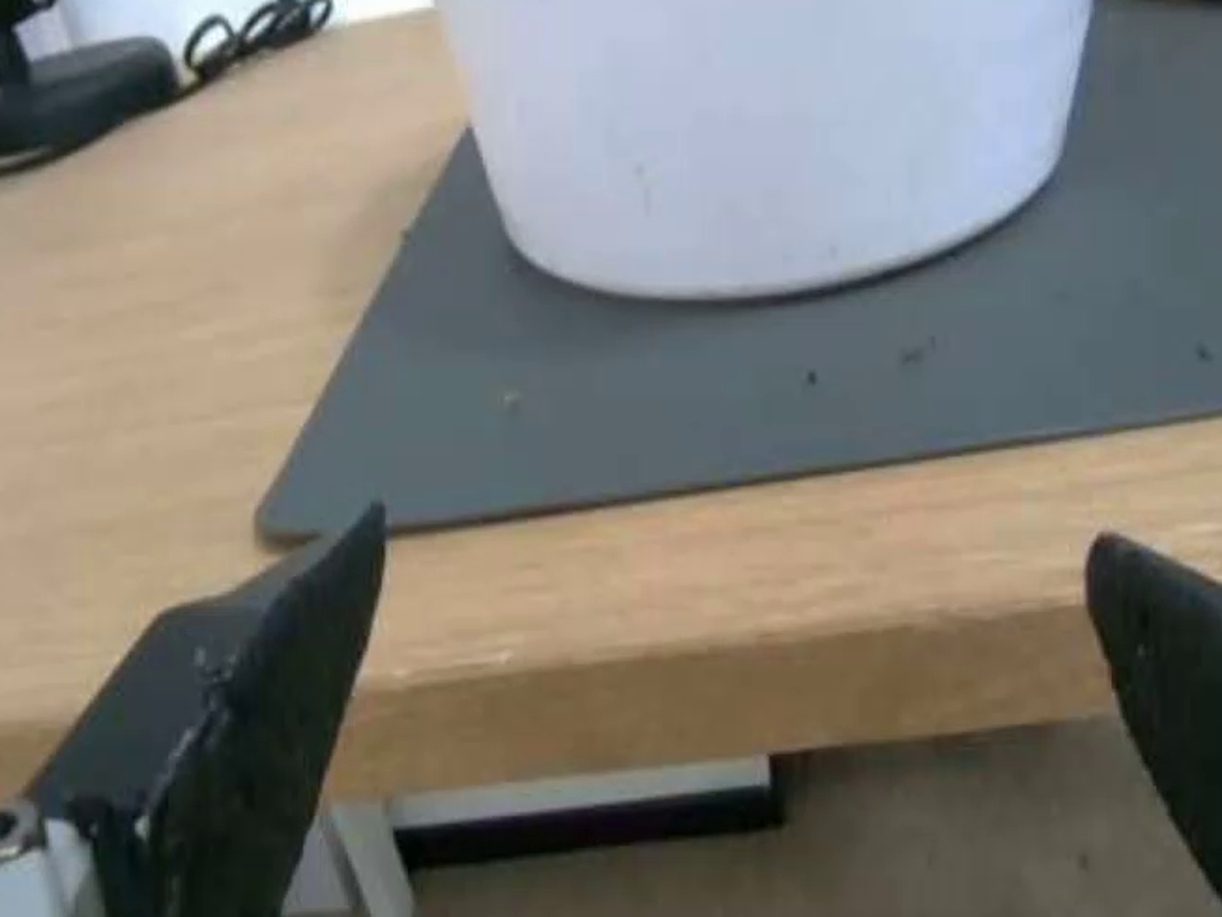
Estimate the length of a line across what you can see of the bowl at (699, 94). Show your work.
Actual size ≈ 16.9 cm
Opposite edges: (466, 94), (1073, 94)
Size in the image = 1073 - 466 = 607 px
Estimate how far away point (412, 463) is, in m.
0.21
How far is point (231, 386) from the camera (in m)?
0.27
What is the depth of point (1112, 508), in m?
0.17
